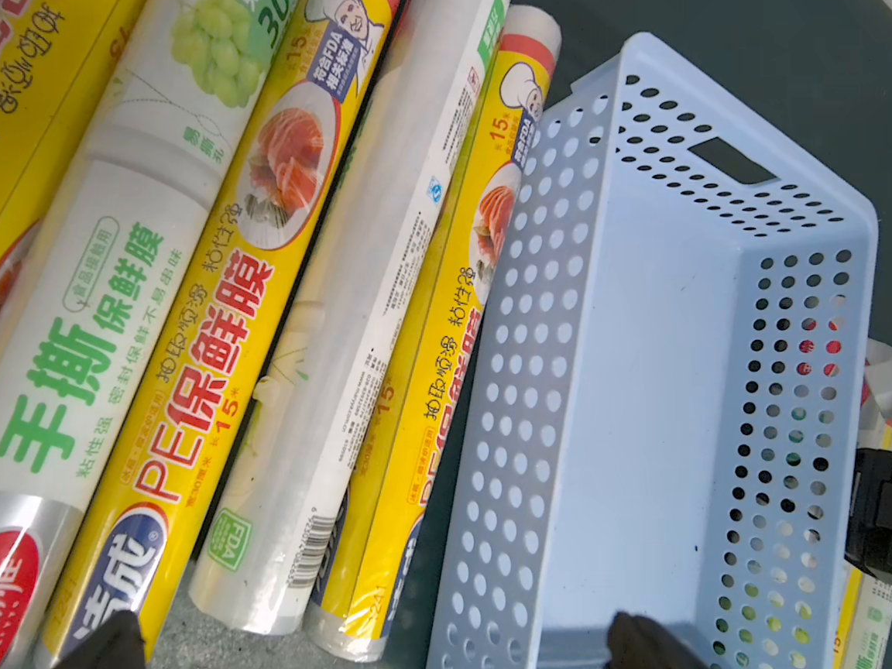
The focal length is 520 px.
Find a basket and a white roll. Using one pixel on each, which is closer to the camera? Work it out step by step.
Basket: at (652, 492), depth ≈ 36.5 cm
White roll: at (322, 382), depth ≈ 21.0 cm
Compare the depths: 21.0 < 36.5
Closer: white roll
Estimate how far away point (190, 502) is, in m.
0.194
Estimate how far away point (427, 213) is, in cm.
23.0
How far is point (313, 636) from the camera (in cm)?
22.7
